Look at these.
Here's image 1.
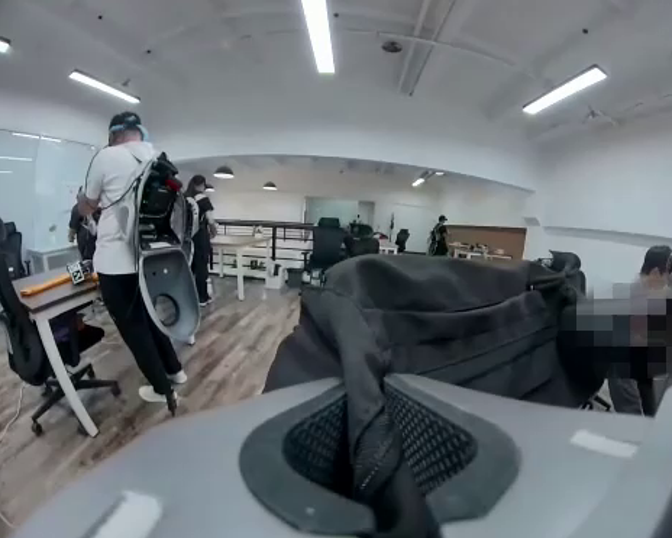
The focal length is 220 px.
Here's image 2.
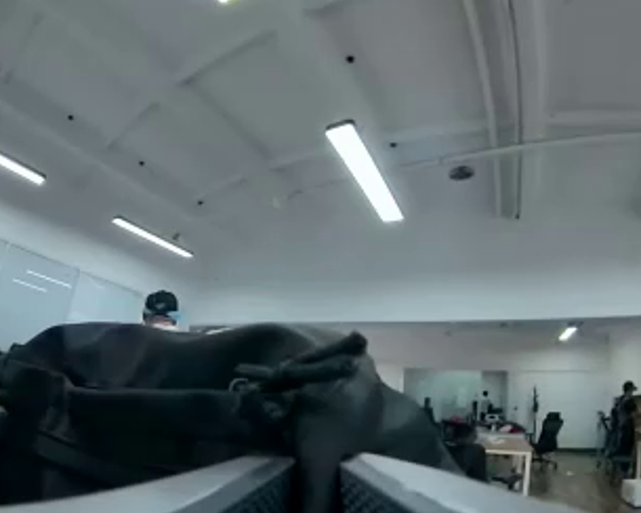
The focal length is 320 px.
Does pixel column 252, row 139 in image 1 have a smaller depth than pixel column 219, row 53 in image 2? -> no
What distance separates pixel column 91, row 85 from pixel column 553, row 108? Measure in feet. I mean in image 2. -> 14.7
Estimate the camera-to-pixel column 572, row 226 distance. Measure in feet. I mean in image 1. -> 7.8
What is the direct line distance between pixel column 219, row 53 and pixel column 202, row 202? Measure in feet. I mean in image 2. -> 8.9
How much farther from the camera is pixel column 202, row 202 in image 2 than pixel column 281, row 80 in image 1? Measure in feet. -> 5.7
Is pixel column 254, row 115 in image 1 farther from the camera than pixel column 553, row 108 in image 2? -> yes
